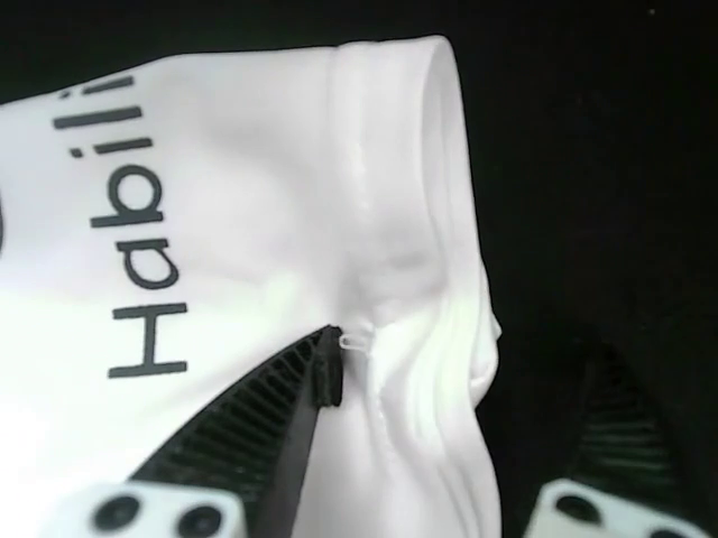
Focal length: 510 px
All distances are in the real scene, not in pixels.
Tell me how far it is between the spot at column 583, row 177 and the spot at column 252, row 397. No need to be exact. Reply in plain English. Looks like 9 centimeters.
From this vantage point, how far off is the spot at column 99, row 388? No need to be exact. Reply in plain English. Depth: 14 centimeters.
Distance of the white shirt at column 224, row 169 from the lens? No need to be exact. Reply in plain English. 14 centimeters.
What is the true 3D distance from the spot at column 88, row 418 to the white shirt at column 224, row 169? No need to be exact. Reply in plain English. Estimated: 8 centimeters.
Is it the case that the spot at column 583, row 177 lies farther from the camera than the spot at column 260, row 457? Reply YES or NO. YES.
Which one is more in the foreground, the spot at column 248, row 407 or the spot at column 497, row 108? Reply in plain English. Closer: the spot at column 248, row 407
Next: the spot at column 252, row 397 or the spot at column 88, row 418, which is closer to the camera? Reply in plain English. the spot at column 252, row 397
